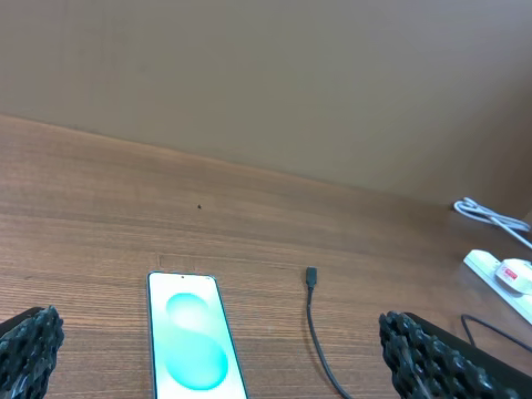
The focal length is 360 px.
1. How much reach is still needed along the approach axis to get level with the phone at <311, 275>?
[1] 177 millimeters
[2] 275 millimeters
[2]
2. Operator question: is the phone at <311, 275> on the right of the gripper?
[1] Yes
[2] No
[1]
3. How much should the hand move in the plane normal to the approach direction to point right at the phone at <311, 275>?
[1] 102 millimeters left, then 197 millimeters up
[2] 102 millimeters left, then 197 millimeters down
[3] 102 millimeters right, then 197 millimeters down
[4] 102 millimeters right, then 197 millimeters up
[3]
